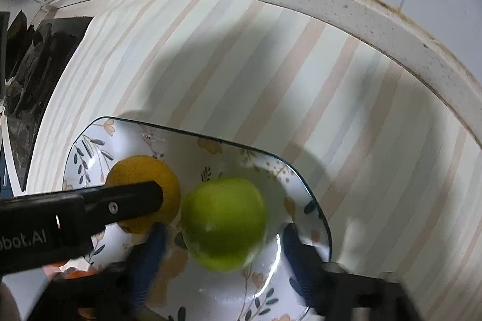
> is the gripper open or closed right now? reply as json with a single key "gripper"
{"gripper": "open"}
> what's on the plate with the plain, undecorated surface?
the plate isn't plain, it's decorated with flowers and leaves, and it has round fruit on it.
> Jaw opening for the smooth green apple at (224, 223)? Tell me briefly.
The smooth green apple at (224, 223): about 1.9 inches.
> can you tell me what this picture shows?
a black robot gripper is reaching over a floral plate holding a green apple and a round orange-yellow fruit, on a surface with pale diagonal stripes.
